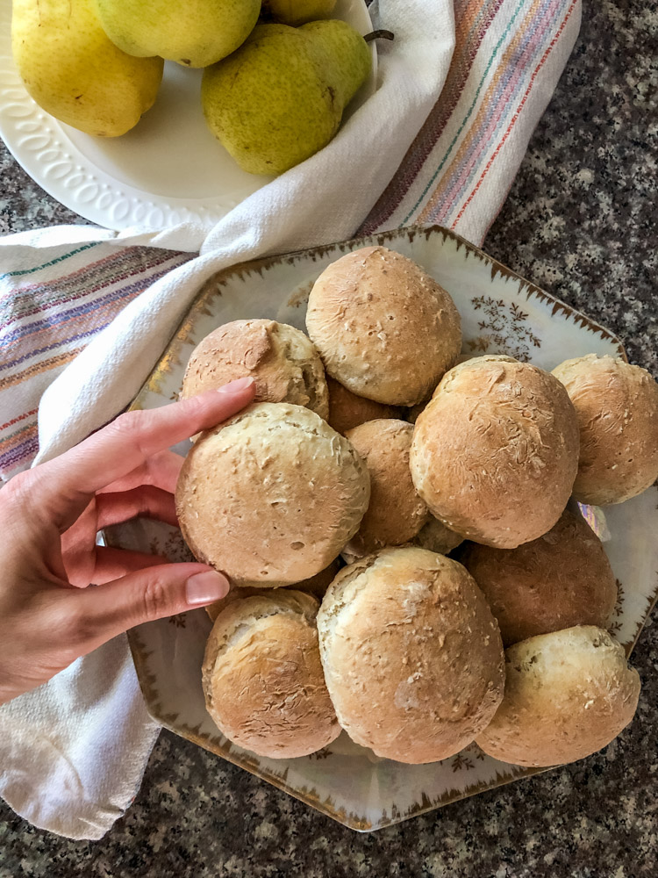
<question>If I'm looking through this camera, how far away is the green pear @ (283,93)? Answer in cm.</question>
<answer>37.2 centimetres</answer>
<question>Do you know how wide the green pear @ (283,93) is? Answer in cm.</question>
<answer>7.5 centimetres</answer>
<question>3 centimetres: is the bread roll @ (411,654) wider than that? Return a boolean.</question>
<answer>True</answer>
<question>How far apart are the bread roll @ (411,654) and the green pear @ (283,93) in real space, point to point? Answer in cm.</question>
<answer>23.4 centimetres</answer>
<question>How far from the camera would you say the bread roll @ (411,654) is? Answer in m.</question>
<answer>0.322 metres</answer>
